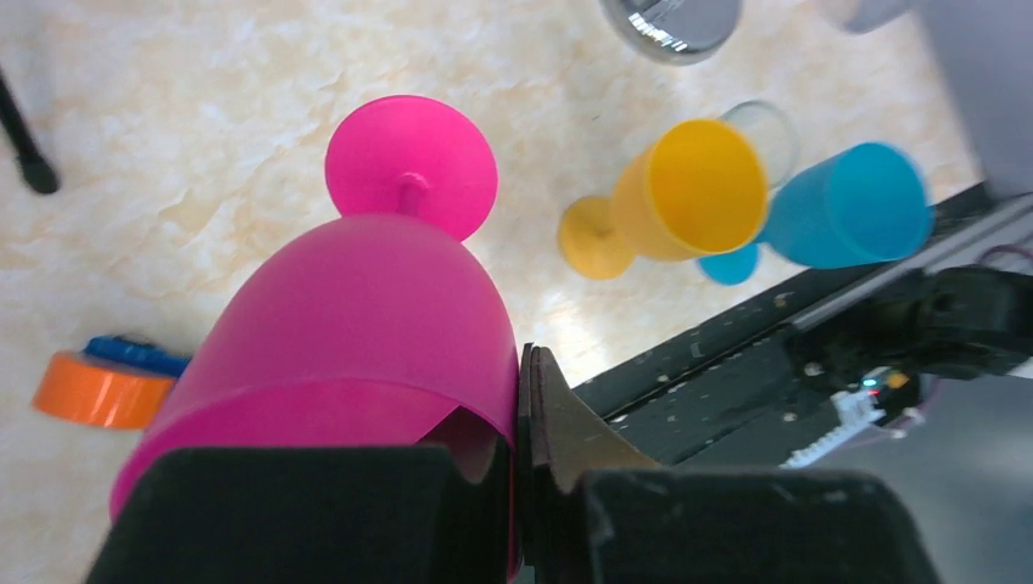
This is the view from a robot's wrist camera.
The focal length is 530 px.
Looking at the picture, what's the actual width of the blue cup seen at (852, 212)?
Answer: around 73 mm
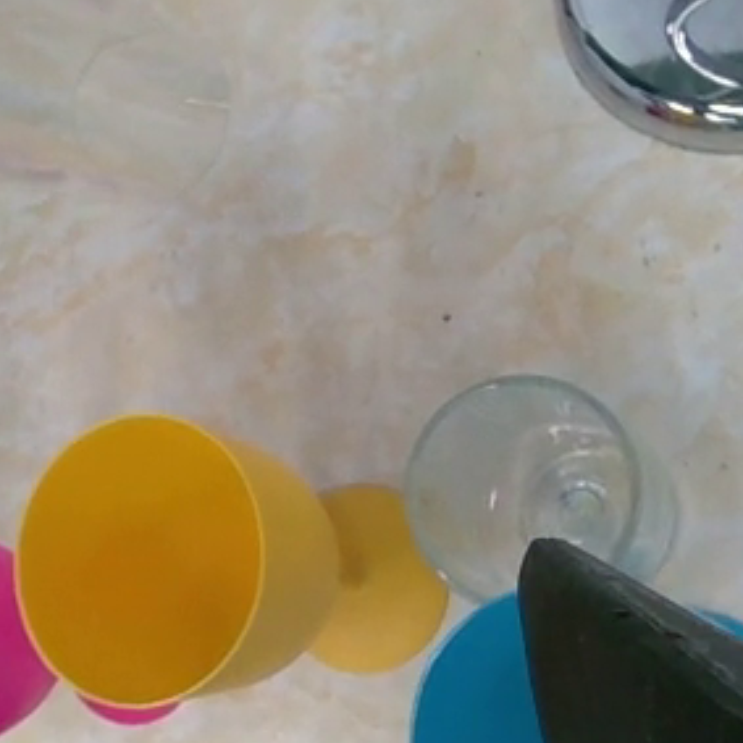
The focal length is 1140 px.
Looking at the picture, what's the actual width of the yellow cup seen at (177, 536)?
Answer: around 95 mm
